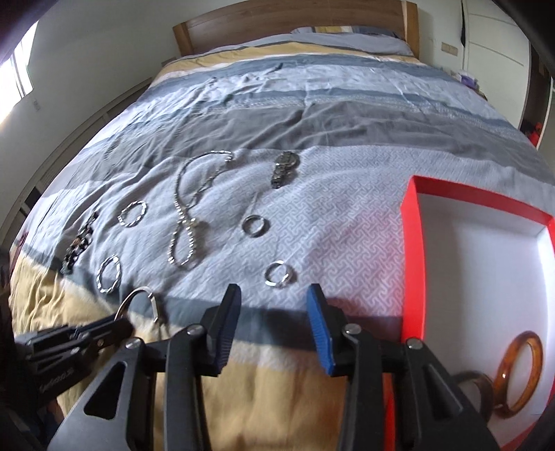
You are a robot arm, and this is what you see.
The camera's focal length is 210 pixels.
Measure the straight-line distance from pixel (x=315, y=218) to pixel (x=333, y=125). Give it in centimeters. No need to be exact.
approx 17 centimeters
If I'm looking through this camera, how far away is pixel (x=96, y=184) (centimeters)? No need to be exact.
About 30 centimeters.
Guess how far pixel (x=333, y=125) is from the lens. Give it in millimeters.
The camera is 254 millimeters from pixel (x=333, y=125).
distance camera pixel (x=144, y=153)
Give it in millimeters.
The depth is 312 millimeters.
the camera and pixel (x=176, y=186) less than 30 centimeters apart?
yep
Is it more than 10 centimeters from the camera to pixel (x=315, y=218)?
yep
